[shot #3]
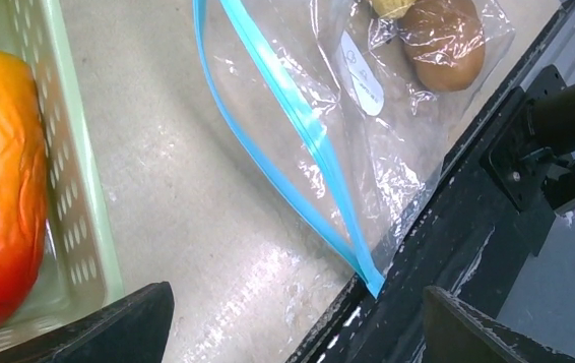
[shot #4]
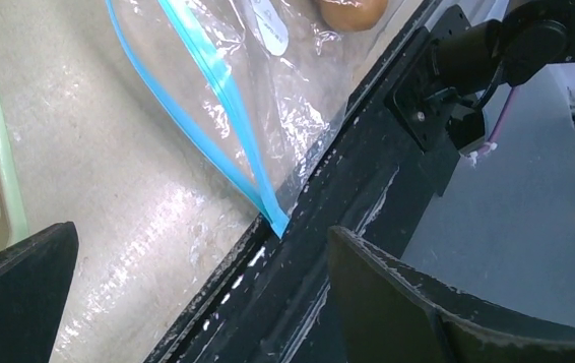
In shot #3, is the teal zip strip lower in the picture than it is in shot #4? yes
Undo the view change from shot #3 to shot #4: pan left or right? left
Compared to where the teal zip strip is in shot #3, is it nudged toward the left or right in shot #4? left
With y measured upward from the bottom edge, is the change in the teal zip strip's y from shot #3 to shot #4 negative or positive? positive
